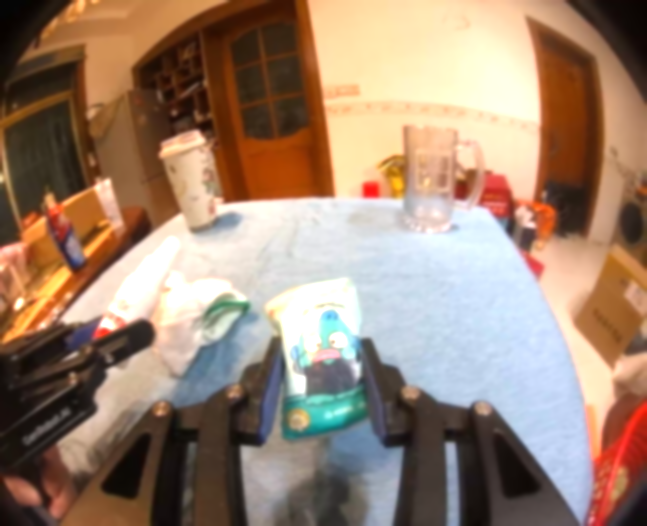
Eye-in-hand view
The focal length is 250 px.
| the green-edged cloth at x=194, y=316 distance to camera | 0.178 m |
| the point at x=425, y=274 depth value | 0.253 m |
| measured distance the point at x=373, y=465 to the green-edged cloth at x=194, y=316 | 0.166 m |
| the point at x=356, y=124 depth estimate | 1.629 m |
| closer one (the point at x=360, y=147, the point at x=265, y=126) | The point at x=360, y=147 |
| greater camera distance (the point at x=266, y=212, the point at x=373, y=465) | The point at x=266, y=212 |
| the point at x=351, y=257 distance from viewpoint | 0.297 m |
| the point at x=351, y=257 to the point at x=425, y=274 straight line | 0.090 m |
